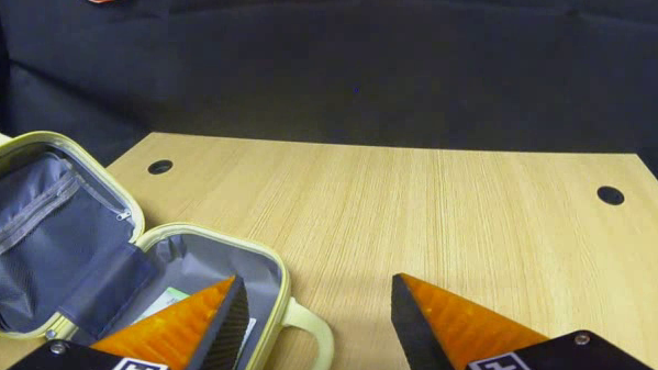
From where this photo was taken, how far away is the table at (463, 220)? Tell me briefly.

The depth of the table at (463, 220) is 49.1 centimeters.

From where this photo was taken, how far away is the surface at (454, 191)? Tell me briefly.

The depth of the surface at (454, 191) is 54.2 centimeters.

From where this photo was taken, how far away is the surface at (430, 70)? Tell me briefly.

The depth of the surface at (430, 70) is 50.0 centimeters.

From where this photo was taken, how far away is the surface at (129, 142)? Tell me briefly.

The depth of the surface at (129, 142) is 78.2 centimeters.

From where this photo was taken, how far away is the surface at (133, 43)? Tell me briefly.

The depth of the surface at (133, 43) is 56.1 centimeters.

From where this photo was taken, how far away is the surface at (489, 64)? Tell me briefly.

The depth of the surface at (489, 64) is 46.5 centimeters.

